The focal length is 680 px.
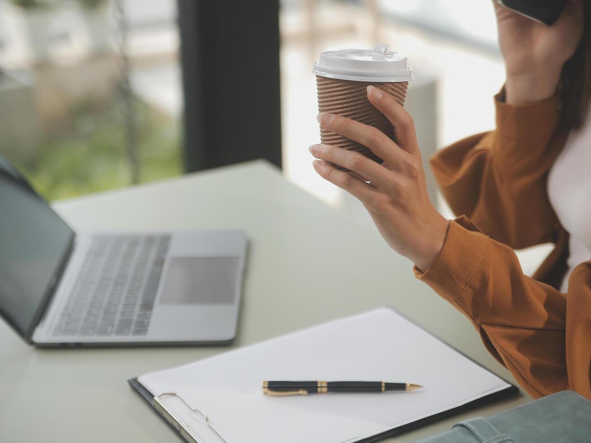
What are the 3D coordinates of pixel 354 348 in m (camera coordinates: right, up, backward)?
(0.07, -0.16, -0.85)

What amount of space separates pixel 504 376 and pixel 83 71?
6.12 ft

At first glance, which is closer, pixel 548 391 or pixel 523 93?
pixel 548 391

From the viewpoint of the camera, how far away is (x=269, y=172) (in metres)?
1.51

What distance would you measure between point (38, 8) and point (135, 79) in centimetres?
38

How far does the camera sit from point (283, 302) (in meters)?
1.01

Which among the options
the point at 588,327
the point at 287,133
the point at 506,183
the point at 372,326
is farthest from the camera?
the point at 287,133

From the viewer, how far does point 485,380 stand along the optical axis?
2.60 feet

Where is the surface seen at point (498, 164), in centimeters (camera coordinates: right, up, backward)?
(33, 9, -109)

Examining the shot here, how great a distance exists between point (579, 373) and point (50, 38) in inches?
77.4

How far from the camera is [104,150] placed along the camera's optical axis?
93.4 inches

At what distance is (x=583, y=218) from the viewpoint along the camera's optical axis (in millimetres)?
926

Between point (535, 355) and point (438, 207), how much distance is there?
5.90 ft

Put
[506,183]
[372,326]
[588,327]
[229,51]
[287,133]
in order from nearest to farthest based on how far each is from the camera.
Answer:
[588,327]
[372,326]
[506,183]
[229,51]
[287,133]

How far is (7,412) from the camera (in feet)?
2.60

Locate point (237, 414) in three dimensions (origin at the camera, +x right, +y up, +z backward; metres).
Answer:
(-0.06, -0.21, -0.73)

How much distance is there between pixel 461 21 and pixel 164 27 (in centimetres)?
112

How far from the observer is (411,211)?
27.1 inches

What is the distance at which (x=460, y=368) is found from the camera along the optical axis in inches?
32.0

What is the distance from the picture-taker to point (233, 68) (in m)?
2.15

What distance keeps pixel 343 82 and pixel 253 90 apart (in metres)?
1.61

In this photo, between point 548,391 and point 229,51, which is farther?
point 229,51

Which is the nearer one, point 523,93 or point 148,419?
point 148,419
